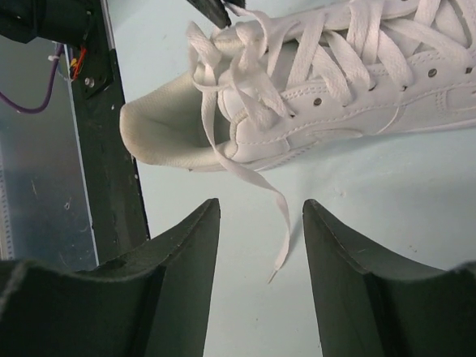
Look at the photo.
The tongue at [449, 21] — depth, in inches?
roughly 5.4 in
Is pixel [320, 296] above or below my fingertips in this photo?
below
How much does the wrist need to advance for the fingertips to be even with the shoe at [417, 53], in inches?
roughly 1.6 in
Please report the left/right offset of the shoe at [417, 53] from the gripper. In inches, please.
2.6 in right
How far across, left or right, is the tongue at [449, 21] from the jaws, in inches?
3.3 in right
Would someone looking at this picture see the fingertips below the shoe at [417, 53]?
yes
